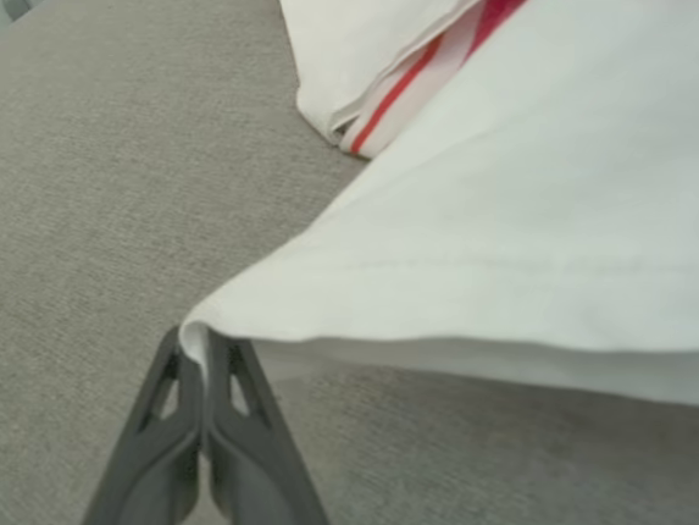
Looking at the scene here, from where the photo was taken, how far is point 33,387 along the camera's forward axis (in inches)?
7.15

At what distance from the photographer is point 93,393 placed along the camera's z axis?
0.17 m

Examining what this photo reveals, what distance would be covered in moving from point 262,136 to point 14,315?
0.12m

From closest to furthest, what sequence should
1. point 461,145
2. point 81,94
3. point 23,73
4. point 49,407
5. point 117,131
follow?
point 461,145, point 49,407, point 117,131, point 81,94, point 23,73

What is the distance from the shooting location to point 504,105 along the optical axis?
13.5 cm

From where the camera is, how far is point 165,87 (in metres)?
0.28

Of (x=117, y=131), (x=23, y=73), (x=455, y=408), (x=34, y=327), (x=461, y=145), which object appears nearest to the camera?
(x=461, y=145)

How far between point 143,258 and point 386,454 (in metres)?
0.11

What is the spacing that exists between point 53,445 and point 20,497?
0.02 m

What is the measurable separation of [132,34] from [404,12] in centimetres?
19.0

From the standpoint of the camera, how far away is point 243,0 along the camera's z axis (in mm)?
332

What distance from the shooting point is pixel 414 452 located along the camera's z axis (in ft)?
0.48

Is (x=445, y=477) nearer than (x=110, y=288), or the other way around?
(x=445, y=477)

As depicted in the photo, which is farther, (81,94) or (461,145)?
(81,94)

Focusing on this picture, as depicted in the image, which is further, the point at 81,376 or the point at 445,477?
the point at 81,376

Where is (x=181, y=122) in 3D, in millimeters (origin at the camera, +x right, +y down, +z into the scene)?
(-72, -62, 258)

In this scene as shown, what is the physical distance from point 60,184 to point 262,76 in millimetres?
103

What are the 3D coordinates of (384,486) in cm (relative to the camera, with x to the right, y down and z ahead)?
(0.8, 5.1, 14.1)

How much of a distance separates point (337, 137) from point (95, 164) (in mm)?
112

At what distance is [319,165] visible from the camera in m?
0.22

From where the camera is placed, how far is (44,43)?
38.0 cm

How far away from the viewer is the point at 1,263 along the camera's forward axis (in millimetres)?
226

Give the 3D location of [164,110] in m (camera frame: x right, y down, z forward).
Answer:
(-0.084, -0.071, 0.269)
